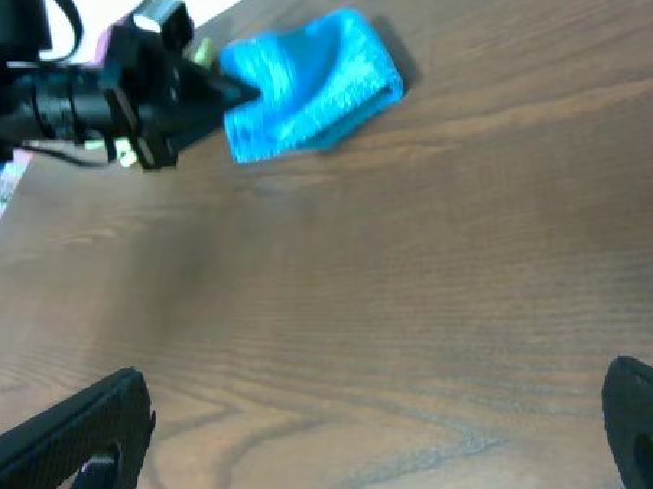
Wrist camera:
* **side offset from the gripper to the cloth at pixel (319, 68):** left by 39 millimetres
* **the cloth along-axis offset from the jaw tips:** 322 millimetres
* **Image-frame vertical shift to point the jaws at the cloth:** up
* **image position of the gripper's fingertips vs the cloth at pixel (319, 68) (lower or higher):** lower
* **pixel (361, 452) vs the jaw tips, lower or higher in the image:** lower
